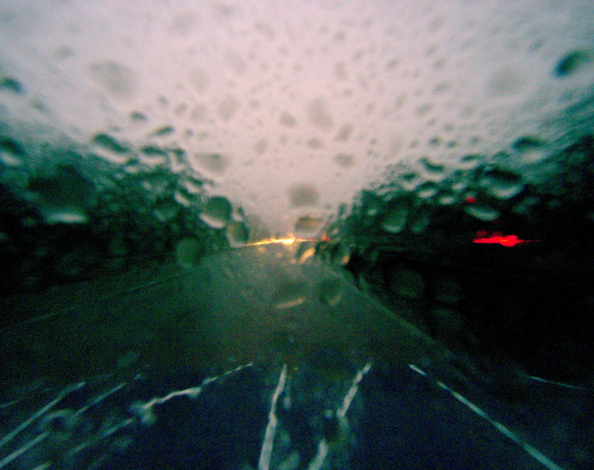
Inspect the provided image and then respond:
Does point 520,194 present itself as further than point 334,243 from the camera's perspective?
Yes

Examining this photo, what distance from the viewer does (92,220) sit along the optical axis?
4205cm

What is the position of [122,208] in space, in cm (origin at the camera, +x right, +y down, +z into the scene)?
(-3442, -520, 4674)

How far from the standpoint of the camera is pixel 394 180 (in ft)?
236

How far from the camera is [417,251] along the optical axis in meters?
7.71

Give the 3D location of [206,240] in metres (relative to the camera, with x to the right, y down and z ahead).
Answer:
(-23.29, 1.38, 61.51)

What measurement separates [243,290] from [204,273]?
17.9 feet

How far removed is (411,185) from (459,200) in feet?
96.3

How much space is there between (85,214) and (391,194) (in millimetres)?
69985

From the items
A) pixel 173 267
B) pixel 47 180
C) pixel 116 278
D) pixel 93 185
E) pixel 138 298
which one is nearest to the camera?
pixel 138 298

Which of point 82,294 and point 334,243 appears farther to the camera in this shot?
point 334,243

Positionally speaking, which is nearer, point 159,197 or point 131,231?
point 131,231

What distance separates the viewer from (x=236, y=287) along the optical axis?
8668 millimetres

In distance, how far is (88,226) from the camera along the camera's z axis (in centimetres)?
4100

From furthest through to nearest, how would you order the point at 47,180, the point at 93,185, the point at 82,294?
the point at 47,180
the point at 93,185
the point at 82,294

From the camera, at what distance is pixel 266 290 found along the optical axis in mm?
7957

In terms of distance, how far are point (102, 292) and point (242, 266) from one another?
25.7ft

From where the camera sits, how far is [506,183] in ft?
144

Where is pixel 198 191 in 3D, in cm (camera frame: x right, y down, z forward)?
(-2155, -927, 5235)

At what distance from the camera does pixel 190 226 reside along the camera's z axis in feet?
158

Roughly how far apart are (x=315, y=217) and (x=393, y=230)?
72.0 meters

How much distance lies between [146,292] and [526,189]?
6094 centimetres

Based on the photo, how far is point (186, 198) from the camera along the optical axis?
5038 cm
